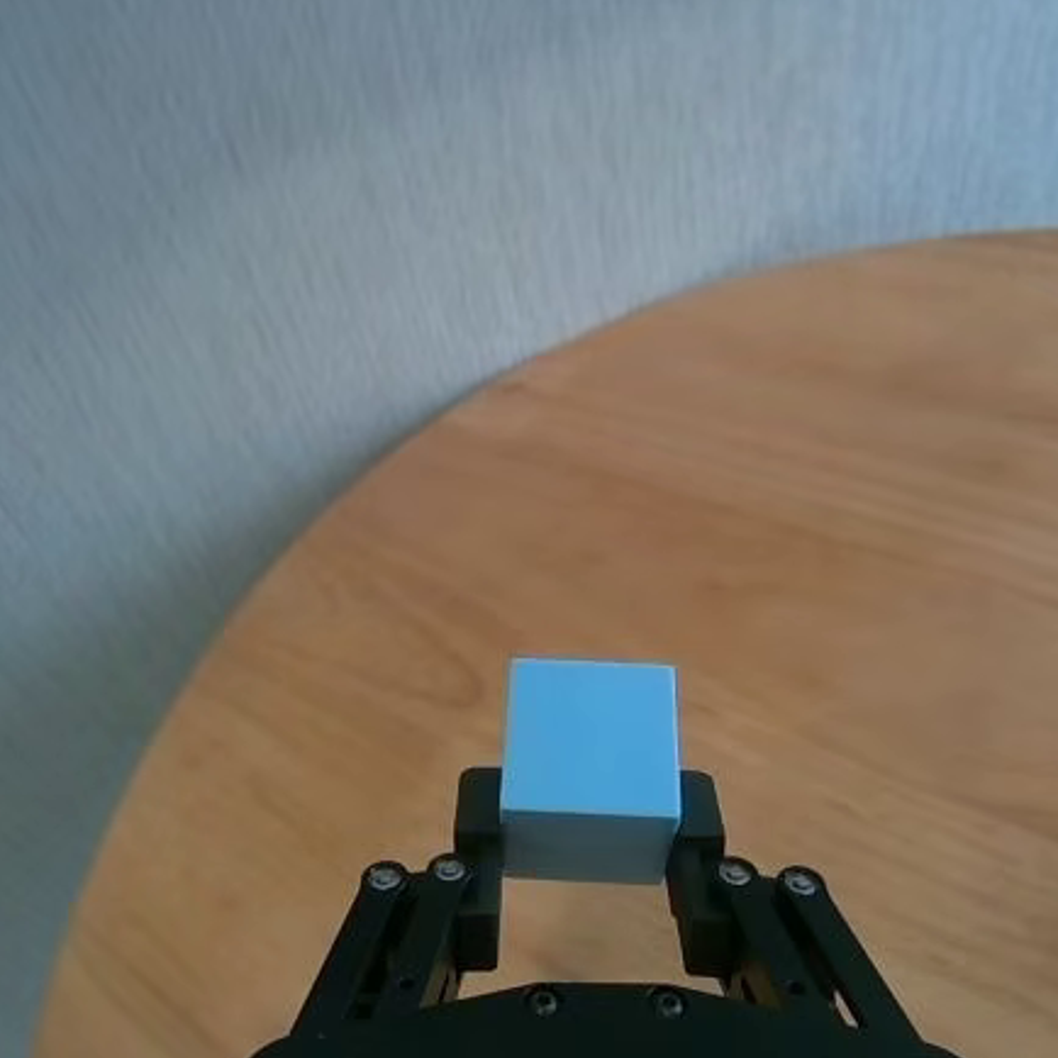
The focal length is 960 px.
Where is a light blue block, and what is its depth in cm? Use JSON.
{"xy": [593, 788], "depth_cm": 15.4}
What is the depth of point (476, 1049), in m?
0.10
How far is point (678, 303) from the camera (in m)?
0.44
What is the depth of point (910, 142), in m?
0.46
